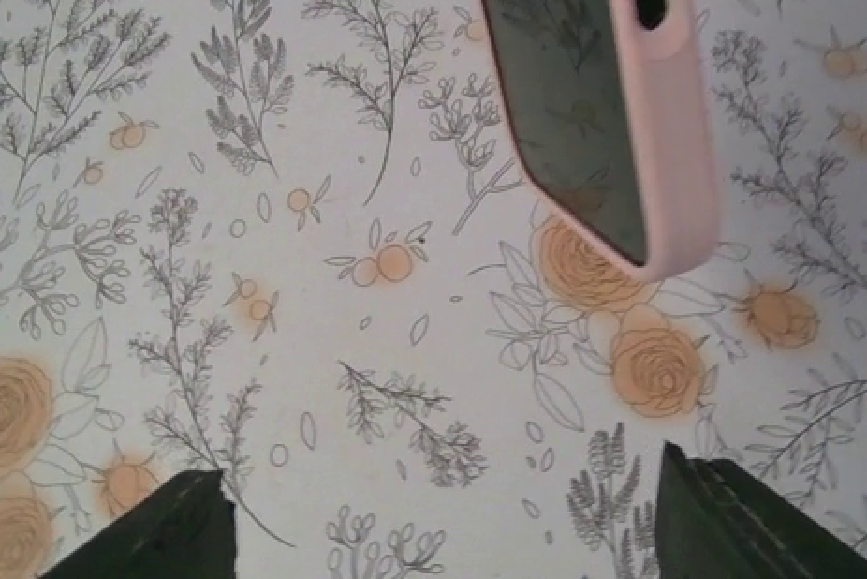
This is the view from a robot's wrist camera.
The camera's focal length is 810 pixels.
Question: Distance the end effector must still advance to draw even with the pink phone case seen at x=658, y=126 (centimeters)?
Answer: 3.7 cm or so.

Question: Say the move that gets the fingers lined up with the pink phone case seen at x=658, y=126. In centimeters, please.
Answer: Jog 2.7 cm right and 3.6 cm up.

